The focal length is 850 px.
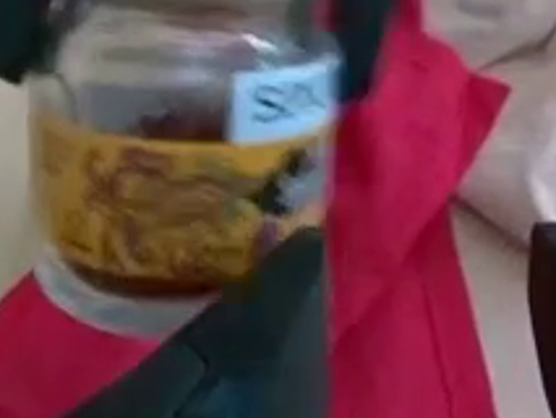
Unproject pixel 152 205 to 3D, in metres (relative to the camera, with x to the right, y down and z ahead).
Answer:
(-0.016, -0.001, 0.109)

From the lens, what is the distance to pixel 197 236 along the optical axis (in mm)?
111

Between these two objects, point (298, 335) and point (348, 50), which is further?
point (348, 50)

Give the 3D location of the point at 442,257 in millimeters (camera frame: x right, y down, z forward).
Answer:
(59, 17, 299)

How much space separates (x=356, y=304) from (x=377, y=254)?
0.018 meters

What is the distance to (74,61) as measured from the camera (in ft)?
0.344

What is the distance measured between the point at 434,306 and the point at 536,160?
62 millimetres

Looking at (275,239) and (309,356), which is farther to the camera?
(275,239)

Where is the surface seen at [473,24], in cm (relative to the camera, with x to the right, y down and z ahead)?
(7.9, -7.4, 33.1)

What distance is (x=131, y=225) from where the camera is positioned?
0.111 meters

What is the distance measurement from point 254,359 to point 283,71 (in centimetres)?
4.3

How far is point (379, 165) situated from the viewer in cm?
29.2

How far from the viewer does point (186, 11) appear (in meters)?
0.100

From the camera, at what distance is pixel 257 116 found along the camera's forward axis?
0.105m

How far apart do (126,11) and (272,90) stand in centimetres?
2.0

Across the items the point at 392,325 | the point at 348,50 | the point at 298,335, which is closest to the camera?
the point at 298,335

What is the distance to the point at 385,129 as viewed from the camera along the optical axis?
297mm

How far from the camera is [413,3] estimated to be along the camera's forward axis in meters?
0.323

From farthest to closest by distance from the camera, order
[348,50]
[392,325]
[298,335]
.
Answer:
[392,325]
[348,50]
[298,335]

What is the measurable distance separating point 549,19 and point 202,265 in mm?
258

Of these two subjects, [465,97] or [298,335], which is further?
[465,97]

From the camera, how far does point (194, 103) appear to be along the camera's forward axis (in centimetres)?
10.2

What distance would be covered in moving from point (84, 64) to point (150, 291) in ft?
0.103
